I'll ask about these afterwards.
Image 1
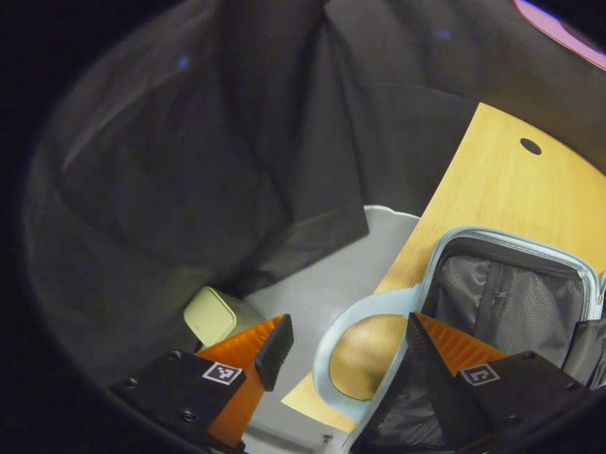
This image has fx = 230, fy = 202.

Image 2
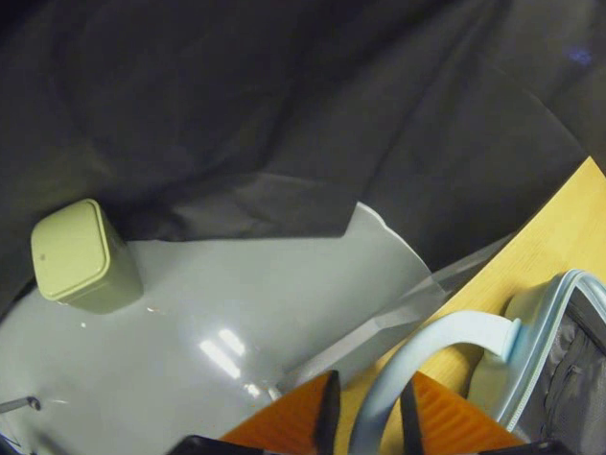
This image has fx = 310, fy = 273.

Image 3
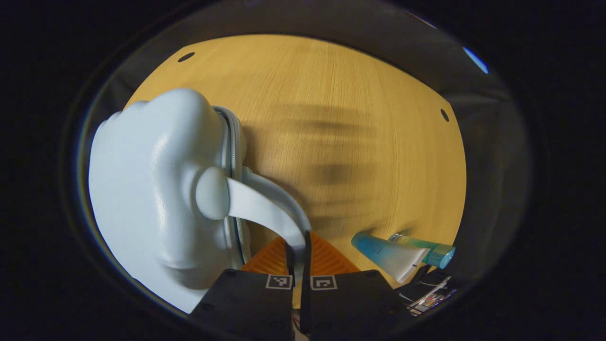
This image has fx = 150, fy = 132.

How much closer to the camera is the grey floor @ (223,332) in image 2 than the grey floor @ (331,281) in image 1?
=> 12.6 centimeters.
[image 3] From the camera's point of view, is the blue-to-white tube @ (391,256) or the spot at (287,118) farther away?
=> The spot at (287,118).
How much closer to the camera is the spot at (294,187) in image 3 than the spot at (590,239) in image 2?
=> 6.8 centimeters.
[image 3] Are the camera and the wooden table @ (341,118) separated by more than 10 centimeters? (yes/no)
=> Yes.
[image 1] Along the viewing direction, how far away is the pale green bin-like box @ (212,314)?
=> Approximately 73.5 centimeters.
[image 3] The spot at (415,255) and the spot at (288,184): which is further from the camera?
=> The spot at (288,184).
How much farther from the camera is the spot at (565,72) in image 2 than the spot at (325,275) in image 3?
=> 28.1 centimeters.
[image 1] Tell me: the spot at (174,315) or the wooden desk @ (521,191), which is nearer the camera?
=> The wooden desk @ (521,191).
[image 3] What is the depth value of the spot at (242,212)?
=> Approximately 9.8 centimeters.
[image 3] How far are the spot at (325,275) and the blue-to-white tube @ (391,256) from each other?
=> Approximately 10.9 centimeters.
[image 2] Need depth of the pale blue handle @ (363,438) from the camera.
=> Approximately 9.9 centimeters.
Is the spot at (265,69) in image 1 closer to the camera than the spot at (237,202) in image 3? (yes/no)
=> No.
